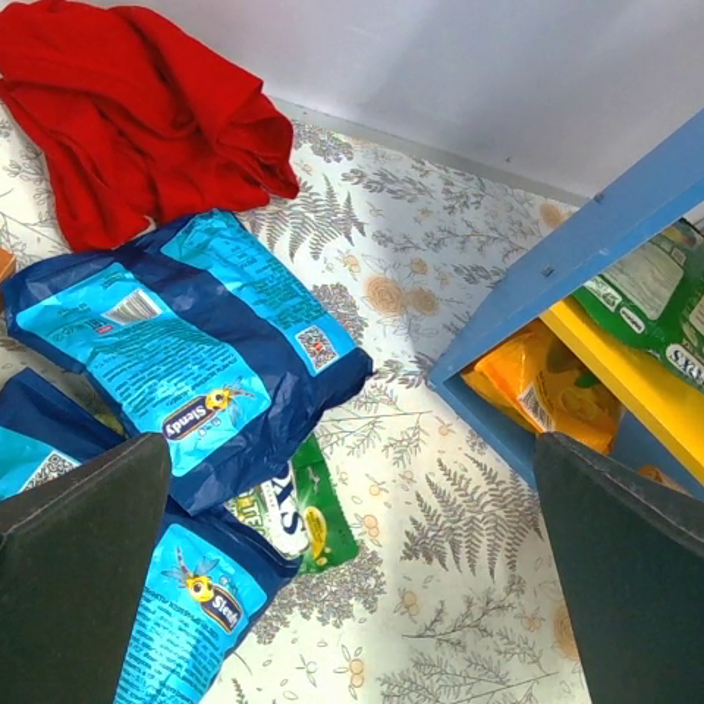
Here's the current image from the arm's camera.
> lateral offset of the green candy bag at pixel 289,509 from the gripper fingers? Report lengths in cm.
4.5 to the left
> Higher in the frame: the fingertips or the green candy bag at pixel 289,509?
the fingertips
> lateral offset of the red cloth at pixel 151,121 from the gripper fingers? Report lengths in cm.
15.0 to the left
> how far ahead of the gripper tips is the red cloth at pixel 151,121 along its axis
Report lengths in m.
0.338
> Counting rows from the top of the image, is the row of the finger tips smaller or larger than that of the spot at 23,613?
smaller
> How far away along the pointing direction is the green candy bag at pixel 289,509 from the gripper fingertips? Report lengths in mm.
103
